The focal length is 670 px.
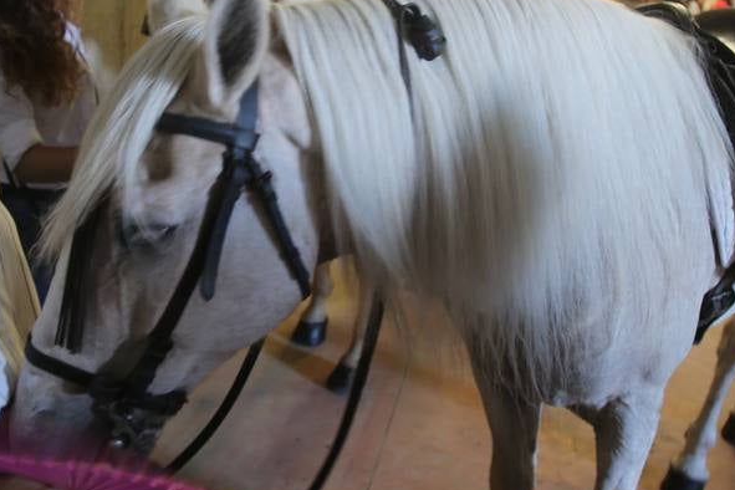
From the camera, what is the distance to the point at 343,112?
3.33ft

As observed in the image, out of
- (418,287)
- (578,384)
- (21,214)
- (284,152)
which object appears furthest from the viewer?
(21,214)

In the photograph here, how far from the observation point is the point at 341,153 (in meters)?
1.02

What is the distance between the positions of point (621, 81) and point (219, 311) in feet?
2.65

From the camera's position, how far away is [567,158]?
3.78 feet

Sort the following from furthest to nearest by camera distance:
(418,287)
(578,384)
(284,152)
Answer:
1. (578,384)
2. (418,287)
3. (284,152)

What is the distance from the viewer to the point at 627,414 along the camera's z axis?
163cm

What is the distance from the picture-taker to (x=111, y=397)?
110cm

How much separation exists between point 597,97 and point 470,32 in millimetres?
251

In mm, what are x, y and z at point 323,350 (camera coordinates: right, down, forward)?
(-244, 506, 3500)

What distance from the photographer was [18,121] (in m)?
1.84

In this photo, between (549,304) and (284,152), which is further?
(549,304)

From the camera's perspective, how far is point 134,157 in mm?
949

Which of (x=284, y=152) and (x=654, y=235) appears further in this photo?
(x=654, y=235)

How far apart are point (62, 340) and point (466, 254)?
2.24ft

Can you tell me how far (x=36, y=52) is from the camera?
1.83 meters

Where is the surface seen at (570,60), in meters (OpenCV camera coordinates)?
(0.34, -0.32, 1.16)

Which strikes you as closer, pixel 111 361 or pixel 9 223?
pixel 111 361

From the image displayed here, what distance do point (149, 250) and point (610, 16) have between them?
0.93 meters

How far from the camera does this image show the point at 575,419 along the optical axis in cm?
309

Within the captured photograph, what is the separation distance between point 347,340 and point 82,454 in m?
2.48

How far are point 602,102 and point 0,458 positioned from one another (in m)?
1.08

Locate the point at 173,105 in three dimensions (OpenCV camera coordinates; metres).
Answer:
(-0.30, -0.22, 0.99)
